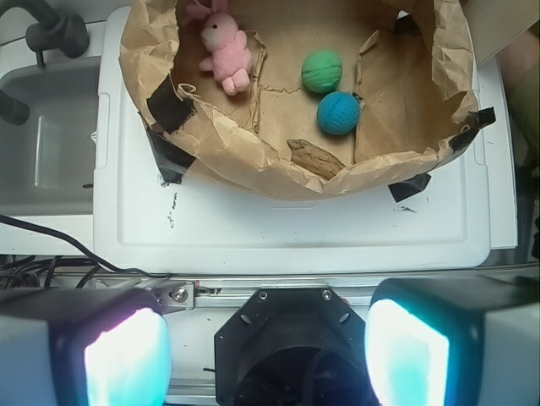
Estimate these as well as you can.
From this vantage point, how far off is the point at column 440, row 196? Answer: 278 millimeters.
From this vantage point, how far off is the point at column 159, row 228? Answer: 284 millimeters.
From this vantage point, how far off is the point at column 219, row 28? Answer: 249 millimeters.
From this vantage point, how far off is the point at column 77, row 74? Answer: 307 millimeters.
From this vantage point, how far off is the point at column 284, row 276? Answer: 279 millimeters.
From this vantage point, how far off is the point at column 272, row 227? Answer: 281 millimeters.
